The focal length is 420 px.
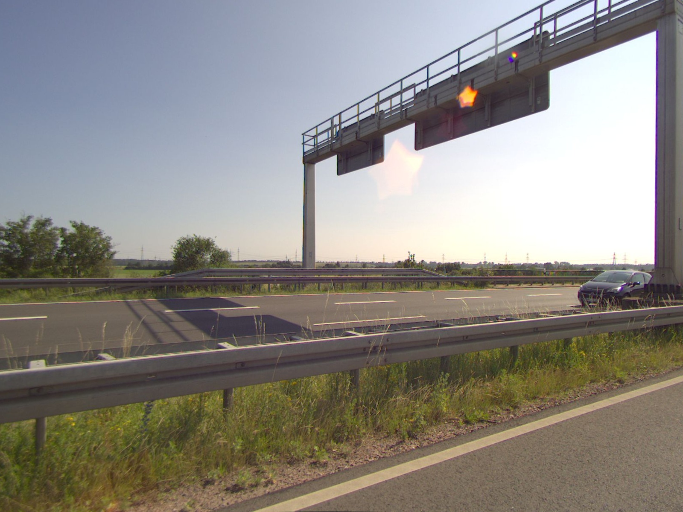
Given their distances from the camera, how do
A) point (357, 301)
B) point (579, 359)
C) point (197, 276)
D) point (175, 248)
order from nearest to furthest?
point (579, 359) → point (357, 301) → point (197, 276) → point (175, 248)

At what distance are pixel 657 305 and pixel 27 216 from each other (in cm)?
2444

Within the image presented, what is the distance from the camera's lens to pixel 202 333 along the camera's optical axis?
9079 millimetres

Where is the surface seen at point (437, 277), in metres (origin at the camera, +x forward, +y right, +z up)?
(24.83, 5.62, -1.23)

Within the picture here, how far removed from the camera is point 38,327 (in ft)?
29.6

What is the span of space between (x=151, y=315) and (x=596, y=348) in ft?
33.3

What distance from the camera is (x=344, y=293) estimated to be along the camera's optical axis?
18503 mm

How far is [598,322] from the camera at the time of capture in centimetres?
638

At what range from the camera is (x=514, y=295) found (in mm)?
19804

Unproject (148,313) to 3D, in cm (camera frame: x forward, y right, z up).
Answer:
(1136, -527, -151)

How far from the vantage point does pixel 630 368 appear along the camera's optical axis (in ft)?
19.8

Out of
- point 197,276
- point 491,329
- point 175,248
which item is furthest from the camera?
point 175,248

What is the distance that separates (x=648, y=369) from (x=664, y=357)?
29.3 inches

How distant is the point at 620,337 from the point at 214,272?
582 inches

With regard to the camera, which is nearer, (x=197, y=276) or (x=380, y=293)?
(x=197, y=276)

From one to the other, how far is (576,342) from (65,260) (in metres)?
23.1

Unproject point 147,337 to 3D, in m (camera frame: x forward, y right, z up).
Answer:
(8.48, -3.98, -1.59)

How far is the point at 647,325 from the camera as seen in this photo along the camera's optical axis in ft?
26.2

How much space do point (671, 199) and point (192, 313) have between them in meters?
11.6

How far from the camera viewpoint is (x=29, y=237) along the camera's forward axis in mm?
19281

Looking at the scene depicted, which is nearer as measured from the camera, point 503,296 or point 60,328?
point 60,328

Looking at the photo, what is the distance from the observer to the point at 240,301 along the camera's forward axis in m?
14.6
